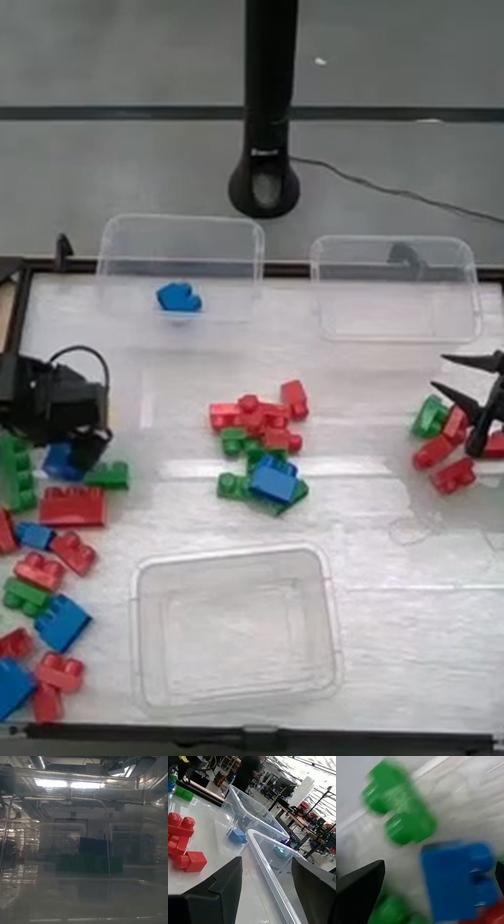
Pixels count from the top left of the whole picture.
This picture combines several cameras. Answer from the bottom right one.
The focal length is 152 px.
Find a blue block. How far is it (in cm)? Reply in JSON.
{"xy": [457, 879], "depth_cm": 12.0}
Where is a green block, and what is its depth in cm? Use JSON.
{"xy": [396, 807], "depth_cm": 11.5}
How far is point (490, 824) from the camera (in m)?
0.141
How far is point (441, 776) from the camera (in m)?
0.135
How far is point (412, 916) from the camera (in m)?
0.162
